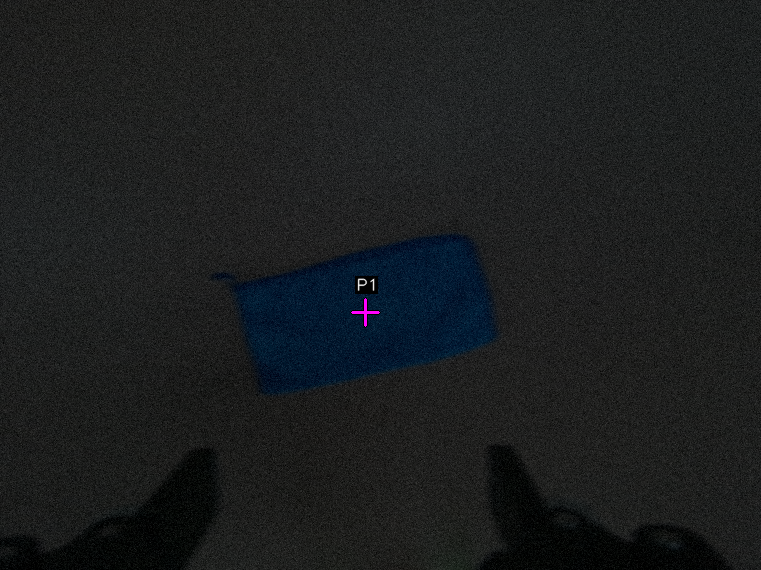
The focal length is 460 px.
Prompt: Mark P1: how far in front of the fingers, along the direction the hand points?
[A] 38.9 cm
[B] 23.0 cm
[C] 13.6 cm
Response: A

